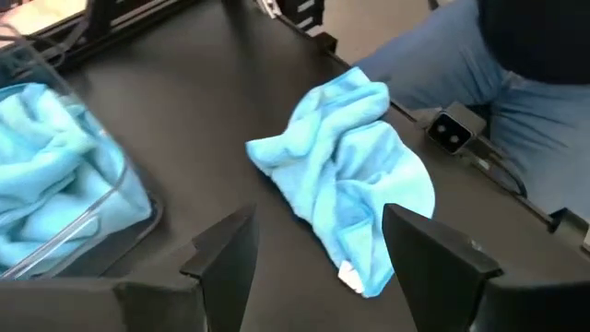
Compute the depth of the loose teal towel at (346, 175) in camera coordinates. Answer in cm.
31
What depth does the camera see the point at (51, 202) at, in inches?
10
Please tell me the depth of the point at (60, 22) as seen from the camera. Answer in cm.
40
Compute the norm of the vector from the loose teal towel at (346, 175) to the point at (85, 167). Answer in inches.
10
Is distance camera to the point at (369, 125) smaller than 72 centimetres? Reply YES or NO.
YES
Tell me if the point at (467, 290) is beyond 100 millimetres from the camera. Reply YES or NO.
NO
